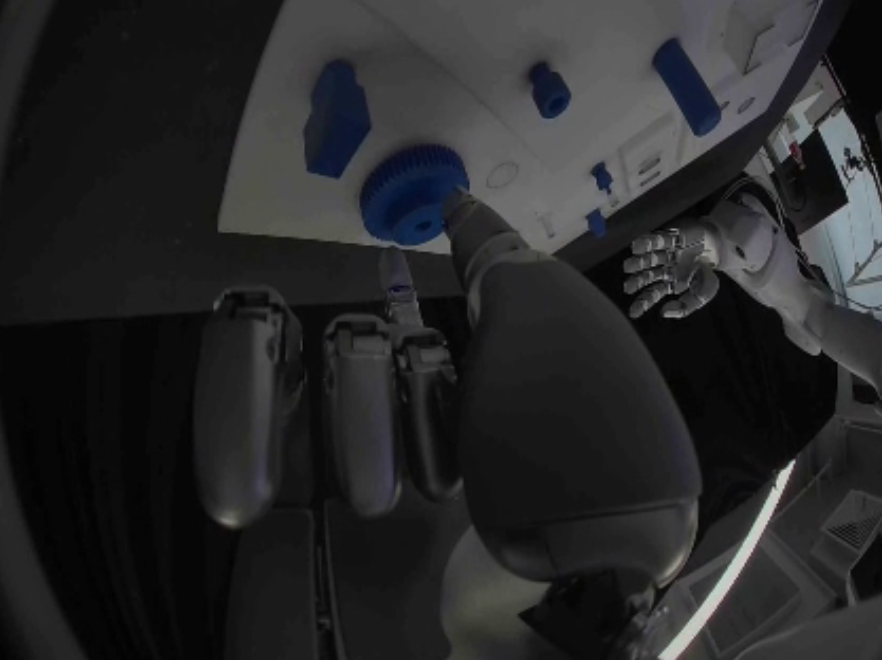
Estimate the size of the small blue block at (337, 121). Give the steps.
True span ≈ 3.1 cm
Edges: (326, 177), (350, 63)
Apparent span = √((350 - 326)² + (177 - 63)²) = 116 px
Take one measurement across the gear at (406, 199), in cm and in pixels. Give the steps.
True span ≈ 5.3 cm
Edges: (382, 239), (441, 144)
Apparent span = √((441 - 382)² + (239 - 144)²) = 112 px
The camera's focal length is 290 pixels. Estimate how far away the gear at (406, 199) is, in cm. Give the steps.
Distance from the camera = focal length × true span / apparent span = 290 × 5.3 / 112 = 13.7 cm
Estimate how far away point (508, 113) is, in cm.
11.3
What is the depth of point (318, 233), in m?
0.150
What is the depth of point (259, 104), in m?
0.075
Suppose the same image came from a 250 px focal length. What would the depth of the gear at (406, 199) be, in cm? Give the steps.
Distance from the camera = focal length × true span / apparent span = 250 × 5.3 / 112 = 11.8 cm
